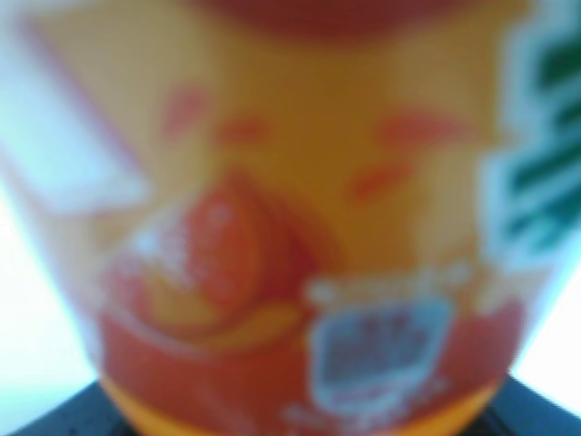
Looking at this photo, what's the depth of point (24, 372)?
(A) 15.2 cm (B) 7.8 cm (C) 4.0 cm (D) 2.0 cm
(A) 15.2 cm
